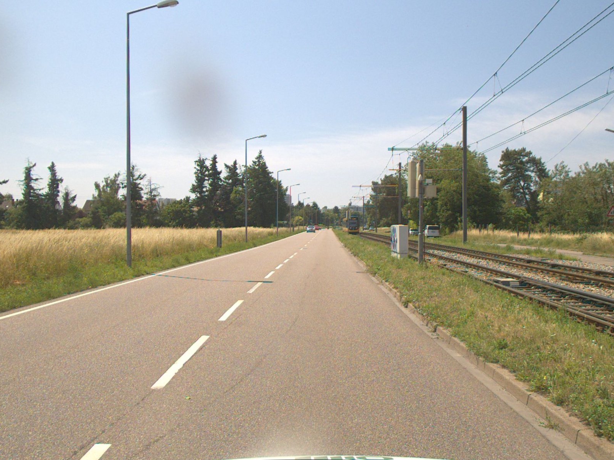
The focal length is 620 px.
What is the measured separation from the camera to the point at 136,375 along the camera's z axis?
255 inches

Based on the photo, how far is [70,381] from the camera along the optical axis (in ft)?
20.5

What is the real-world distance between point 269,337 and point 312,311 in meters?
2.83

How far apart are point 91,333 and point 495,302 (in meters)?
6.32

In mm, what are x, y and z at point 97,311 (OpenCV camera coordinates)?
(-3818, 1410, 11329)

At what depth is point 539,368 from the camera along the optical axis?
237 inches

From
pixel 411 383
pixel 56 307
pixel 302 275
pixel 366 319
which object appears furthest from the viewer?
pixel 302 275

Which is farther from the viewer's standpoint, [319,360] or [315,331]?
[315,331]

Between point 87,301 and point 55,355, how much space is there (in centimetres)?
534

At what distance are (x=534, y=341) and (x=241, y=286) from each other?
10.1 meters

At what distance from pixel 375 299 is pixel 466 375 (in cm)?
707

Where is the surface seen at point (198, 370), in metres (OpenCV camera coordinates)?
(-1.18, 1.46, 6.76)

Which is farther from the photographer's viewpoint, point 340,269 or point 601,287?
point 340,269

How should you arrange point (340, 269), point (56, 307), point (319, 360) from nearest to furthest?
point (319, 360), point (56, 307), point (340, 269)

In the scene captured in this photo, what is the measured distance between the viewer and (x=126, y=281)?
17.3 meters

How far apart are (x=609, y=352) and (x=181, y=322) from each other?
6325 millimetres

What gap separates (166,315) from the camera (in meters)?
10.8

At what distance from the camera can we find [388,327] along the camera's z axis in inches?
385

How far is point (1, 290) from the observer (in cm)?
1244

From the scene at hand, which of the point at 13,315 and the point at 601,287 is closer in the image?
the point at 13,315

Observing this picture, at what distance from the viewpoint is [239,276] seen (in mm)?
19779

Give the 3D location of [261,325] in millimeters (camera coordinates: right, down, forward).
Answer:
(-719, 1446, 9817)

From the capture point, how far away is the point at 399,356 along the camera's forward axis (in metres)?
7.59
